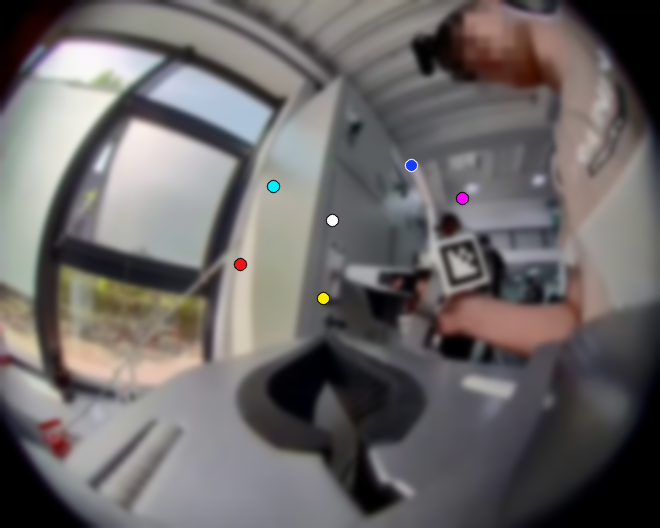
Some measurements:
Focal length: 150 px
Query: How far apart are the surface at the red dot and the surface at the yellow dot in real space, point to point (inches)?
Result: 13.3 inches.
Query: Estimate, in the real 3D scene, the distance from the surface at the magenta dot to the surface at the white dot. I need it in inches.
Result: 293.3 inches.
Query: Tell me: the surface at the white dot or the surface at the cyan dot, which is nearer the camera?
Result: The surface at the white dot.
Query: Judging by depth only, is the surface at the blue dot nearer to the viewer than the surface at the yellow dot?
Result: Nope.
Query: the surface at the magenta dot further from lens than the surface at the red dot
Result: Yep.
